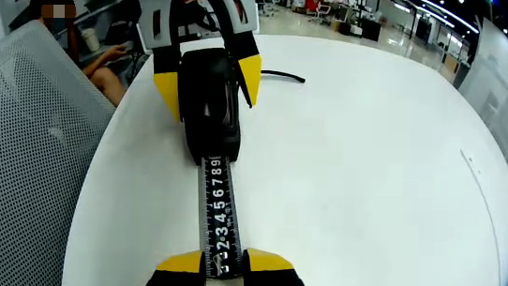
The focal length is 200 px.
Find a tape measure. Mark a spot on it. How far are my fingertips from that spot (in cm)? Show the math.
Where the fingertips would meet: at (232, 247), depth ≈ 12.5 cm
Tape measure: at (219, 234), depth ≈ 12.0 cm
Ahead = object depth − fingertip depth = 12.0 − 12.5 = -0.5 cm
Right of the fingertips ≈ -0.8 cm
Down from the fingertips ≈ -1.2 cm
Straight-line distance = √(ahead² + right² + down²) = √((-0.5)² + (-0.8)² + (-1.2)²) = 1.5 cm
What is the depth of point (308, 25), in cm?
314.2
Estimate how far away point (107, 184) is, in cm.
17.0
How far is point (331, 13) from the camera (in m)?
3.072
